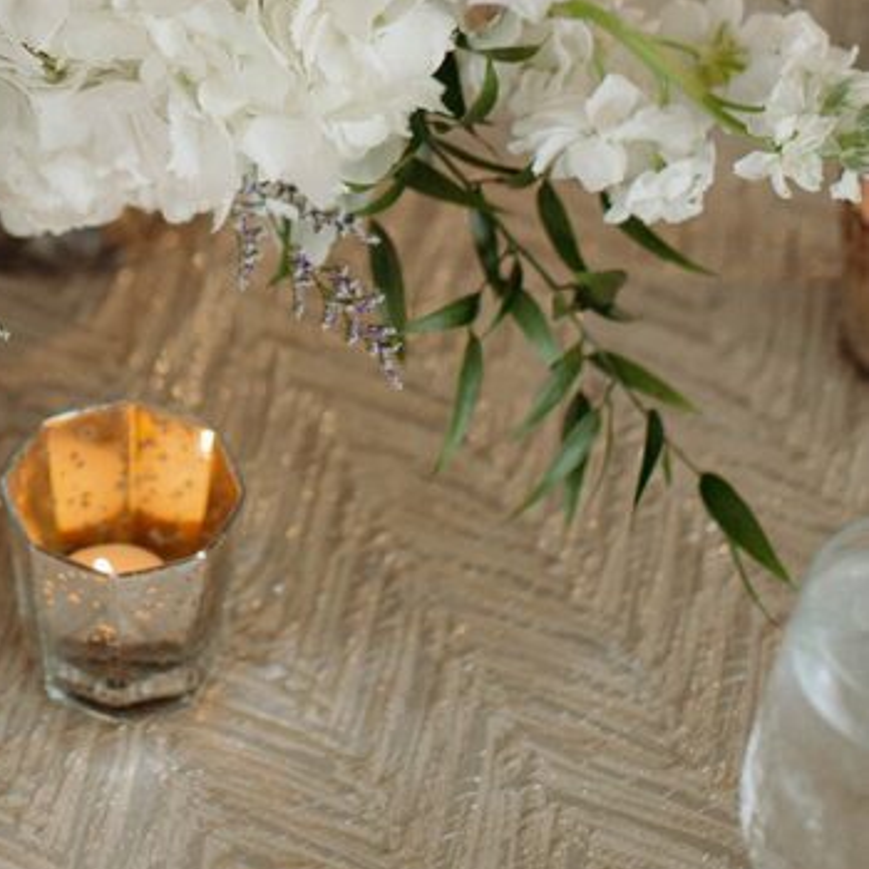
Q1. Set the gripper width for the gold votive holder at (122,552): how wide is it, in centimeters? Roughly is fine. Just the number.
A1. 6

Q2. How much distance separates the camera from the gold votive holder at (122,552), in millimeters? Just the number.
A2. 1205

